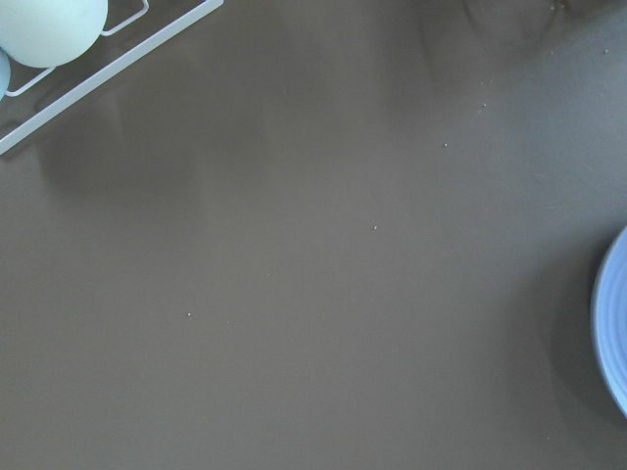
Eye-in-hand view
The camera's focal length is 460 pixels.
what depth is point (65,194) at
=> 14.3 in.
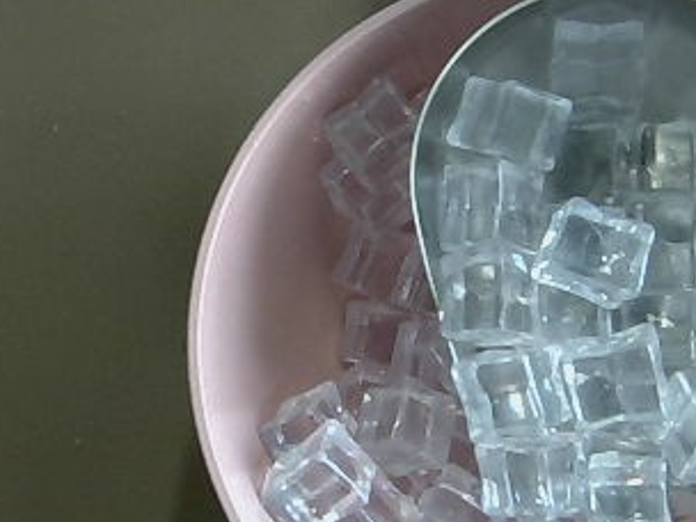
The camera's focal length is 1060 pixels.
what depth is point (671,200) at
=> 11.1 in.
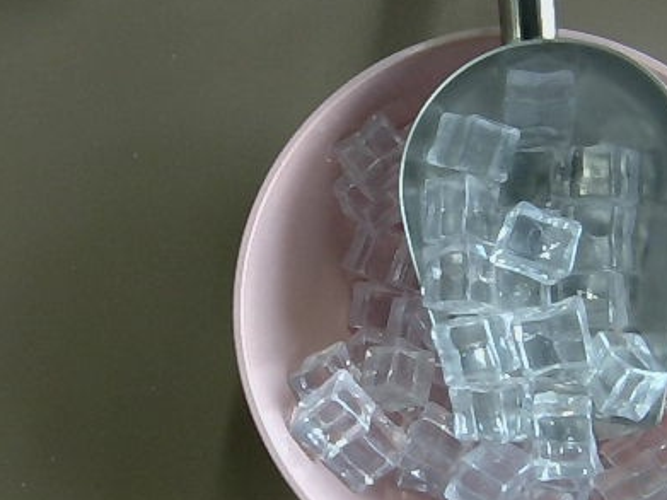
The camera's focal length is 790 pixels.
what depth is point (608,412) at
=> 10.7 in.
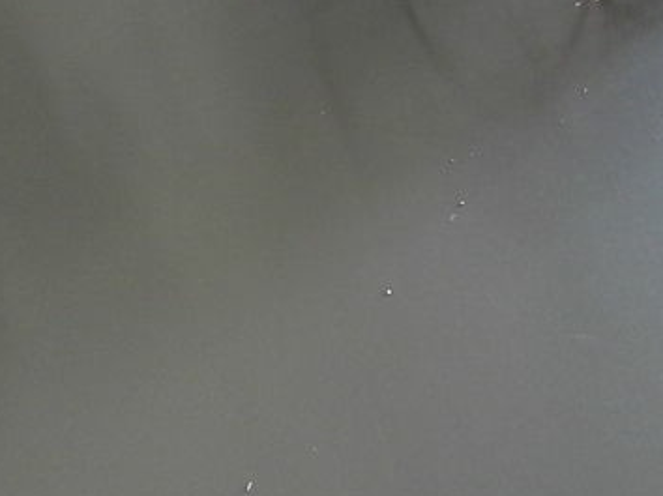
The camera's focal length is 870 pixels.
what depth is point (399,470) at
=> 13.3 in.
